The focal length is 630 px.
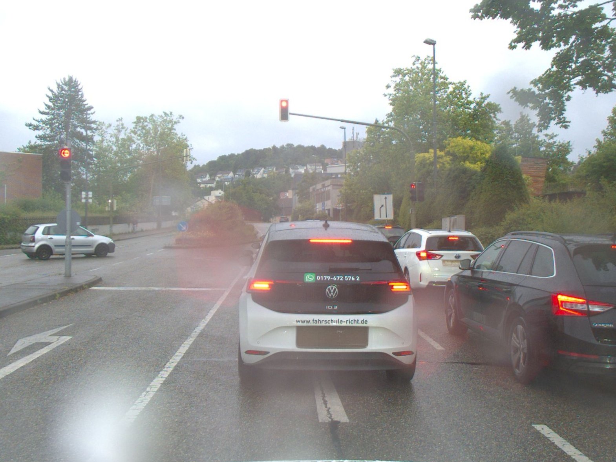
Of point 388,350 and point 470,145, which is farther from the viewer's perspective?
point 470,145

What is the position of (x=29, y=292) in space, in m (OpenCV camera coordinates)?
(-5.56, 1.17, 12.63)

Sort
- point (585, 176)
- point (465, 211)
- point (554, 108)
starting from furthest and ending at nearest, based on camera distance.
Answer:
point (465, 211) > point (585, 176) > point (554, 108)

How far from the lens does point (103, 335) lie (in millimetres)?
8764

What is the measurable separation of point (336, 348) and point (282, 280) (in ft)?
2.51

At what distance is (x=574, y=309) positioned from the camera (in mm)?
5635

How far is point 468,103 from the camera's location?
5740cm

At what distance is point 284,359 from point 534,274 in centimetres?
277

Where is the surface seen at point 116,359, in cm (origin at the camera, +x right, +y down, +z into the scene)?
(-219, 140, 722)

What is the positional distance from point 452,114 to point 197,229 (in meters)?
26.8

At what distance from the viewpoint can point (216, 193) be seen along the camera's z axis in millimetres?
35628

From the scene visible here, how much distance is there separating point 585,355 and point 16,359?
5877 mm

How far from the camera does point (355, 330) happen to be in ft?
19.0

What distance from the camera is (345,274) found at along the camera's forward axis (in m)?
5.81

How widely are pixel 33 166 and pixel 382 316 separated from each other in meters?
80.3

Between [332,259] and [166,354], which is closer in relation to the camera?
[332,259]

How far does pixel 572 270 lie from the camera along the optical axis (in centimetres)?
572

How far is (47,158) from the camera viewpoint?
7959cm

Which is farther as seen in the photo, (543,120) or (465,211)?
(465,211)

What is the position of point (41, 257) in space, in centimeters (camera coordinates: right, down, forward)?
(-1184, 113, 2803)

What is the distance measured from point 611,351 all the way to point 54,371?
543cm

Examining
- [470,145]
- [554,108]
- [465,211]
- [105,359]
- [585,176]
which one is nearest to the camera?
[105,359]

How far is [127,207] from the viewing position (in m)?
65.5
